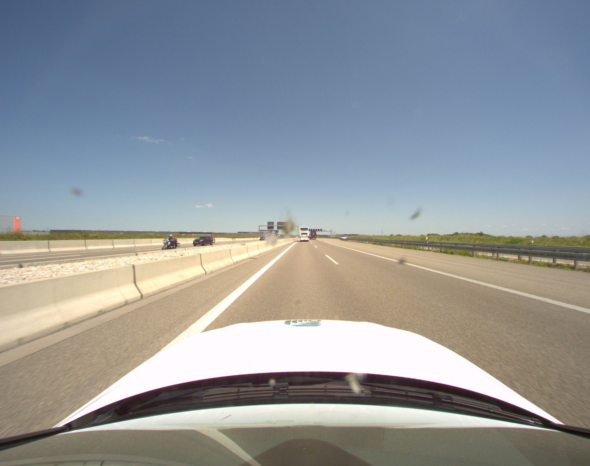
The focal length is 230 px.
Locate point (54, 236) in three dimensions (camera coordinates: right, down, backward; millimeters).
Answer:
(-26977, 427, -25984)

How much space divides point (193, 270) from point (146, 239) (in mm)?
33340

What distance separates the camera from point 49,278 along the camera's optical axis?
157 inches

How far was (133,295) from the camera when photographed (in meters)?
5.50

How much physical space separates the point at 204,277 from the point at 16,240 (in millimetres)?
27341

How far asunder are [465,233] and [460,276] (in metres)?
40.8

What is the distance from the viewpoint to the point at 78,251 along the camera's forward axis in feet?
81.4

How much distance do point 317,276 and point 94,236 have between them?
117 feet

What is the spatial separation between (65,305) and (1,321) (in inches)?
32.4

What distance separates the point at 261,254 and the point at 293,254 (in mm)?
2670

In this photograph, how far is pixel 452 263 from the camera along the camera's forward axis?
38.5 feet

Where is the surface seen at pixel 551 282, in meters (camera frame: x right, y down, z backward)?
(7.95, 1.50, -6.82)

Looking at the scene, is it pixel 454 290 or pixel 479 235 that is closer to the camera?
pixel 454 290

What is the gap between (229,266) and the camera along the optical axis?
39.1 ft

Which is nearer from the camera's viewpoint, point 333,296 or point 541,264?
point 333,296

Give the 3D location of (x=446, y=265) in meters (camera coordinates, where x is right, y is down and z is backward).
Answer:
(7.53, 1.57, -11.08)

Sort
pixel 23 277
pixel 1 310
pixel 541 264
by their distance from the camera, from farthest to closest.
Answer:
pixel 541 264
pixel 23 277
pixel 1 310

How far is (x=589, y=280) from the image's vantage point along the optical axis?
277 inches

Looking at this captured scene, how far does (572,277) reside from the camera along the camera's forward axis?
24.5 feet

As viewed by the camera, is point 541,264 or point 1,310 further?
point 541,264

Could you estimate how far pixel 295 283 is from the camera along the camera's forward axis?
723 centimetres

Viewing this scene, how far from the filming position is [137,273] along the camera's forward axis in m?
5.90

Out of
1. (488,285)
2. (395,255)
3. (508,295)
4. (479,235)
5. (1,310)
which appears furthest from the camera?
(479,235)
